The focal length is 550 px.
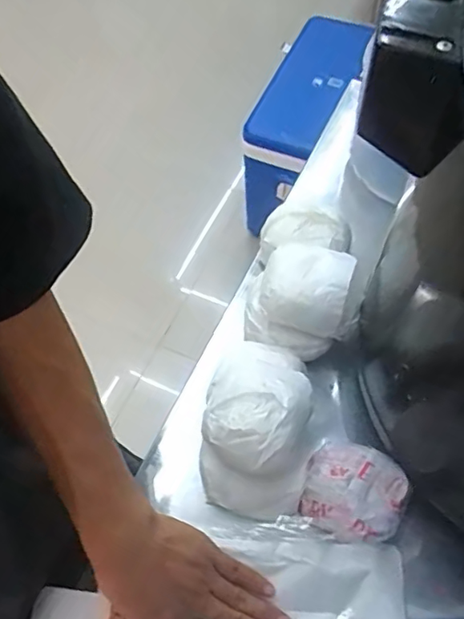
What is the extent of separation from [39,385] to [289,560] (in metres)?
0.24

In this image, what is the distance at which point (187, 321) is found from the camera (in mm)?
1808

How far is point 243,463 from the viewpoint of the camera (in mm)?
426

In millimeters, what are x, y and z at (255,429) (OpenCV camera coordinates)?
(18, 94, 419)

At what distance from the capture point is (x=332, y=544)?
1.390ft

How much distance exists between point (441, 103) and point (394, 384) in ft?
0.86

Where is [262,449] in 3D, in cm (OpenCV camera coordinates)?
(2.3, 10.8, 41.4)

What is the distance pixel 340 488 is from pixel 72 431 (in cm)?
21.7

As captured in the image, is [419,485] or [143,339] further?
[143,339]

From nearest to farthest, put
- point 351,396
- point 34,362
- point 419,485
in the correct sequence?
point 34,362
point 419,485
point 351,396

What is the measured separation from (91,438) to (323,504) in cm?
19.8

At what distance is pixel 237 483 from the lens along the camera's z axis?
1.455 feet

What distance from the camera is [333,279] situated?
0.49 metres

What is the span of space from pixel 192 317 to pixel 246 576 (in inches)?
56.26

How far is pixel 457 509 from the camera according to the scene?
17.51 inches

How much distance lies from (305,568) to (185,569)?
0.10 m

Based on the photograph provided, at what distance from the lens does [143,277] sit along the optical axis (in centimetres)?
177.4

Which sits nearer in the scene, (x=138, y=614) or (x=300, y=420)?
(x=138, y=614)

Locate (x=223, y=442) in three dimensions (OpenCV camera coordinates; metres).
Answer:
(-0.007, 0.105, 0.425)

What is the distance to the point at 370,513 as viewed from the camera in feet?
1.37

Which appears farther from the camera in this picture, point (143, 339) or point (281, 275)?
point (143, 339)

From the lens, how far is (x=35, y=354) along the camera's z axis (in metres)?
0.34

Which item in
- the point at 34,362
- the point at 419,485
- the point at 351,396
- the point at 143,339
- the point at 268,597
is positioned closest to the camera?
the point at 34,362
